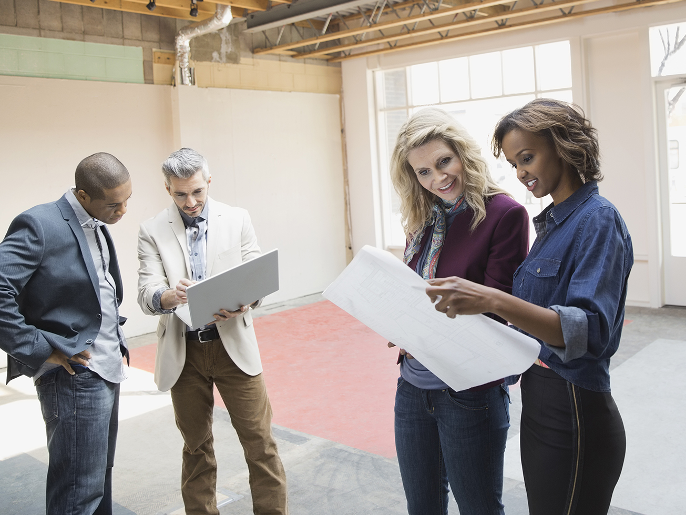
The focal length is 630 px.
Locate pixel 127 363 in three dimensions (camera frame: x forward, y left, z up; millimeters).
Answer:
(2426, 841, -414)

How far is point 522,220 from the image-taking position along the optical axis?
1.67 meters

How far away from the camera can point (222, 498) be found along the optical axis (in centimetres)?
302

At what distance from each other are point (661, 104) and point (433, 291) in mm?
6553

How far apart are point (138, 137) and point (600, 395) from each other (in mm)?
6329

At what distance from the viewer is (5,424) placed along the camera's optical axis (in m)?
4.32

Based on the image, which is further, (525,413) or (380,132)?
(380,132)

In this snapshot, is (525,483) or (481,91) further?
(481,91)

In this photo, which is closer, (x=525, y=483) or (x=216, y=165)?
(x=525, y=483)

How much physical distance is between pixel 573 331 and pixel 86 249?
150 centimetres

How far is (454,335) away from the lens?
4.82 ft

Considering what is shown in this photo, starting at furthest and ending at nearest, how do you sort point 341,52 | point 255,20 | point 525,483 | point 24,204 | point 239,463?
1. point 341,52
2. point 255,20
3. point 24,204
4. point 239,463
5. point 525,483

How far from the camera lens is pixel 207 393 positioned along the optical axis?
8.13ft

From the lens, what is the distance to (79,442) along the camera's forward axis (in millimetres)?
1947

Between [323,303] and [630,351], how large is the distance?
155 inches

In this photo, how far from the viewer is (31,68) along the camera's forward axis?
19.5ft

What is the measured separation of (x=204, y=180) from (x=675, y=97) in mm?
5957

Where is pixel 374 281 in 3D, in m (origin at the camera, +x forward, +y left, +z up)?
(1.53, -0.08, -0.06)

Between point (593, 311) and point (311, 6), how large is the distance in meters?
6.14

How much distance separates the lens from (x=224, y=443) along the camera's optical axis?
3.80 m

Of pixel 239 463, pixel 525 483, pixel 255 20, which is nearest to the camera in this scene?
pixel 525 483

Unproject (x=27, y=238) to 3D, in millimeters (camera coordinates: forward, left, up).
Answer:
(1868, 951, 57)

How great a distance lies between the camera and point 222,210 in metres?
2.55
